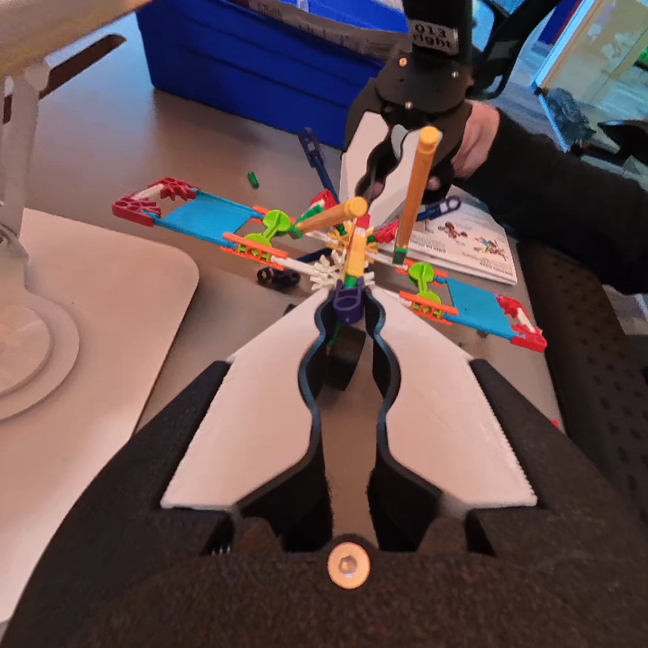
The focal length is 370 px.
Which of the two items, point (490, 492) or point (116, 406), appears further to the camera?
point (116, 406)

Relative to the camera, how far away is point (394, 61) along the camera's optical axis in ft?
0.963

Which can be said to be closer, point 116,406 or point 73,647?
point 73,647

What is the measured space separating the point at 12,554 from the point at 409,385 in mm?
199

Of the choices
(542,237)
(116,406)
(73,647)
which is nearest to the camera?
(73,647)

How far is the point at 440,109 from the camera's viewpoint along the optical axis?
27.2 cm

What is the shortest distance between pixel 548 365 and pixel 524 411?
29.9 cm

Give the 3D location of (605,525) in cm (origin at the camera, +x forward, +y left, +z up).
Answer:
(5.5, -4.6, -3.3)

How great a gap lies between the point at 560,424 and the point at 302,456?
306mm

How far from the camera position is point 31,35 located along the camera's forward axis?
130 mm

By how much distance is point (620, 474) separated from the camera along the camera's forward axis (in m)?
0.248

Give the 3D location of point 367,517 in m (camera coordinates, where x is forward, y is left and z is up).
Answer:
(0.215, -0.027, -0.115)

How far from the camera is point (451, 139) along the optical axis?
0.269 metres

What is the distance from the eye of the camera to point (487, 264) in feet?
1.215

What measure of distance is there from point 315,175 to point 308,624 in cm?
40.9

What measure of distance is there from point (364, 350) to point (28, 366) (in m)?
0.203

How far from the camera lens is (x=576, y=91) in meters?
3.573

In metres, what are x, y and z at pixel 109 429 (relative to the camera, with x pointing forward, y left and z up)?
(0.211, 0.114, -0.057)

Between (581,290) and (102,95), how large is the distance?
0.528 m

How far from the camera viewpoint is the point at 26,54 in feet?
0.433

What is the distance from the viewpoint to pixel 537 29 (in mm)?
4022

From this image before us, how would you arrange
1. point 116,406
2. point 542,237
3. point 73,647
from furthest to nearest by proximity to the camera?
point 542,237 > point 116,406 > point 73,647
